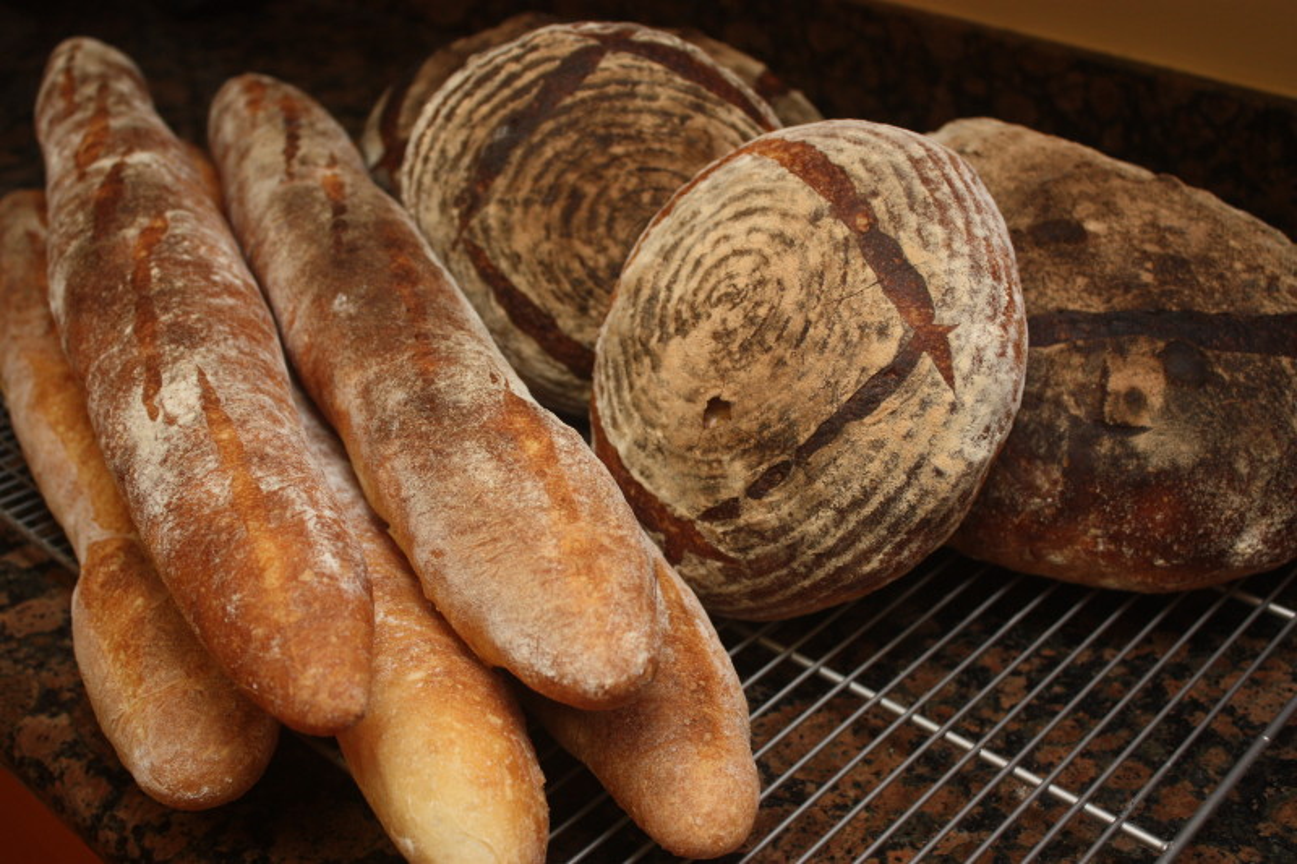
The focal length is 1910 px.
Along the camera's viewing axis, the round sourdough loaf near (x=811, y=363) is 76.8 cm out.
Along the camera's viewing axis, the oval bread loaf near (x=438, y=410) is 76.5 cm out.
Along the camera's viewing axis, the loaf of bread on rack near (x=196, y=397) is 76.4 cm out.
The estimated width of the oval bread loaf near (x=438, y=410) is 7.3 cm.
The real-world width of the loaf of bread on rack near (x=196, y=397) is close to 8.0 cm.
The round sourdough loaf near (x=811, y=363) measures 21.1 cm across.
